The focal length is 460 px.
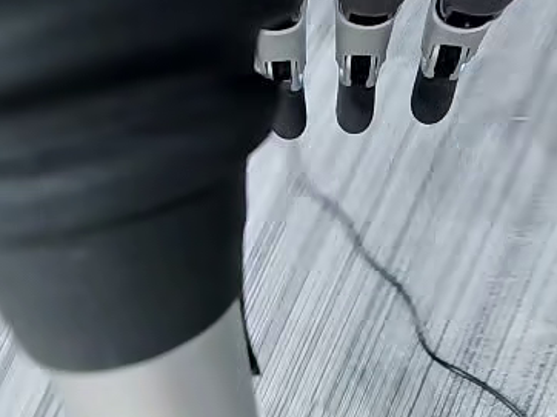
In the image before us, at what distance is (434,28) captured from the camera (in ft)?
0.42

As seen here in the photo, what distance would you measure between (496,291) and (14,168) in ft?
1.83

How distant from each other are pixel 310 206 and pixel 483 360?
286 millimetres

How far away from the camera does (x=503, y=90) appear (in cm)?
53.9

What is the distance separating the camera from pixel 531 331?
0.51 meters

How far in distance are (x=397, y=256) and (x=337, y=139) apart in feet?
0.59

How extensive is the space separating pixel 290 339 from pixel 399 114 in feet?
1.10

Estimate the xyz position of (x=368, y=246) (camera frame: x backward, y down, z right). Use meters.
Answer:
(-0.602, 0.050, 0.119)

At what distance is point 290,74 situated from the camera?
14.8cm

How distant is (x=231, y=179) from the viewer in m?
0.06

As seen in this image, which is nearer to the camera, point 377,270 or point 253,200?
point 377,270

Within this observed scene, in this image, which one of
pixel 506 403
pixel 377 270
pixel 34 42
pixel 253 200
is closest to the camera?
pixel 34 42

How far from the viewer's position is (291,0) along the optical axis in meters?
0.06

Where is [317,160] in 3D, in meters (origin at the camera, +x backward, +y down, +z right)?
(-0.651, -0.068, 0.057)

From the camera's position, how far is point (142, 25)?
0.158 feet

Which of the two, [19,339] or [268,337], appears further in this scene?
[268,337]

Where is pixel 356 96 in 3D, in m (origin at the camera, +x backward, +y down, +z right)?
(-0.171, -0.043, 0.030)

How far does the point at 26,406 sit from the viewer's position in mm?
776

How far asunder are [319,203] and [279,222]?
0.07 m

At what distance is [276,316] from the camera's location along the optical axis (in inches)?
25.80

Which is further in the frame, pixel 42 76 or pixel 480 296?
pixel 480 296

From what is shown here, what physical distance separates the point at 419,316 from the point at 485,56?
0.34 m

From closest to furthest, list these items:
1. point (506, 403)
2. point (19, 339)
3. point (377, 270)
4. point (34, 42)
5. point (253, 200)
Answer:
point (34, 42) < point (19, 339) < point (506, 403) < point (377, 270) < point (253, 200)
